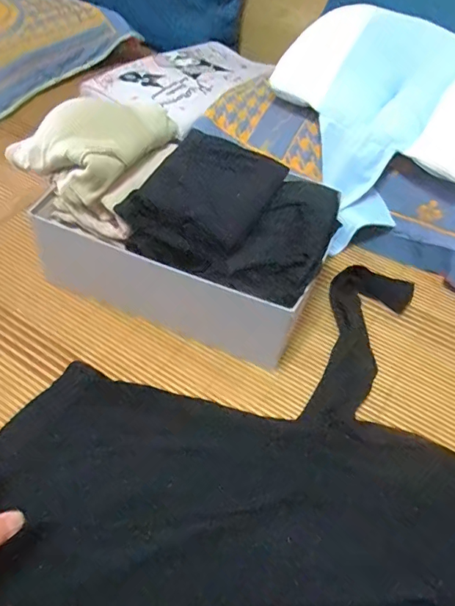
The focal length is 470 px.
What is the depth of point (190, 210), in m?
0.526
